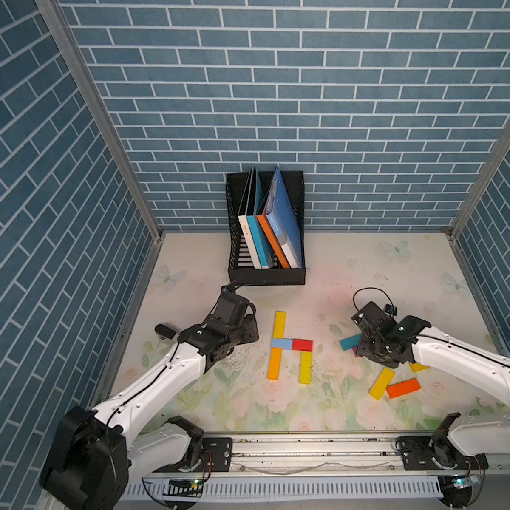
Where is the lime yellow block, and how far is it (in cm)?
(307, 357), 90.7 cm
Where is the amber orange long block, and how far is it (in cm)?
(275, 364), 89.7 cm
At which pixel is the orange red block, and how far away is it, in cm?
(395, 390), 86.0 cm
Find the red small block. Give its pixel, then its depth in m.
(298, 344), 0.937 m
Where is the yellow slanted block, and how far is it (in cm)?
(377, 391), 85.2 cm
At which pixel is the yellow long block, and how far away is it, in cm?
(278, 332), 95.9 cm
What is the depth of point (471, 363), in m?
0.507
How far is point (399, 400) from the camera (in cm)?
84.0
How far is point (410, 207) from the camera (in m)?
1.184
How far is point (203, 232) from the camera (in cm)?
125.8
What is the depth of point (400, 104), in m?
0.891
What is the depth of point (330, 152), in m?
1.006
